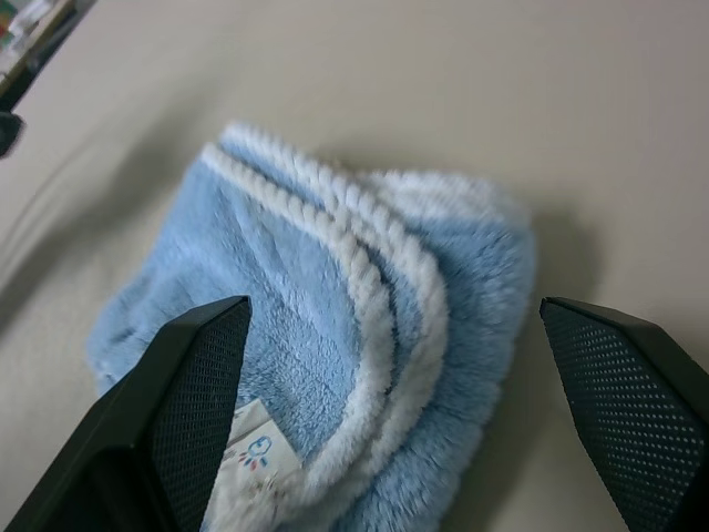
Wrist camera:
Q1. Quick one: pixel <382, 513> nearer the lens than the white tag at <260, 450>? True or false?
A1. true

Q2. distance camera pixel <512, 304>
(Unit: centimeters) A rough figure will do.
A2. 11 cm

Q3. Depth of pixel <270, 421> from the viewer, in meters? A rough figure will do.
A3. 0.13 m

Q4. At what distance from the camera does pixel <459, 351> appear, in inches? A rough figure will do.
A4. 4 in

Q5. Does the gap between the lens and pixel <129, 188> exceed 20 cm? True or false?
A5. true

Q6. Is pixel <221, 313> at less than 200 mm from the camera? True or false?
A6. true

